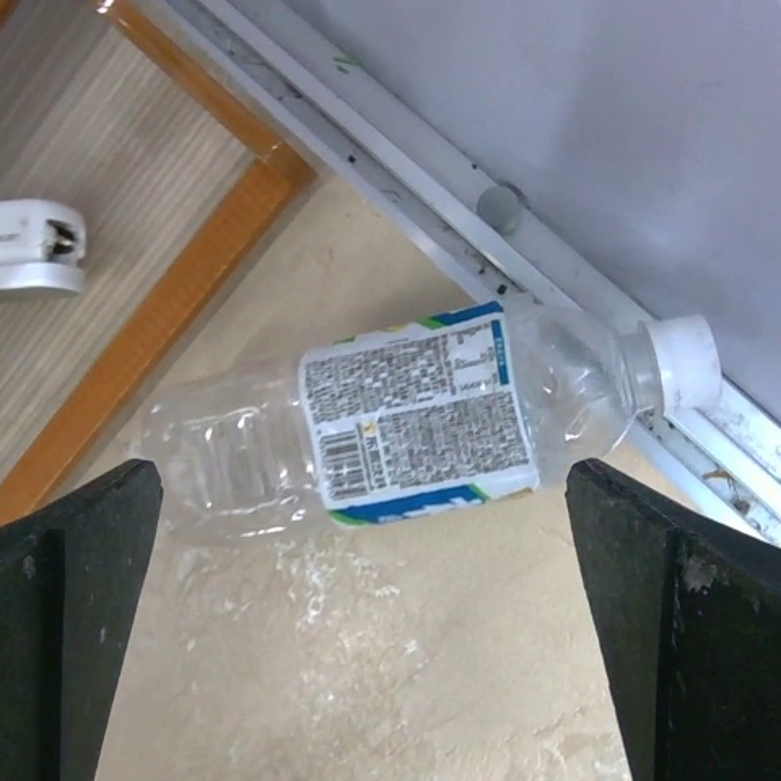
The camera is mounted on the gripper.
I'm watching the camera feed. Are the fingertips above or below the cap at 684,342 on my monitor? below
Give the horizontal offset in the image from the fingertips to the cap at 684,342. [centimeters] right by 10.7 cm
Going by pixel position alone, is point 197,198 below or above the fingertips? above
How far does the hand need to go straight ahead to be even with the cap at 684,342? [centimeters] 8.0 cm
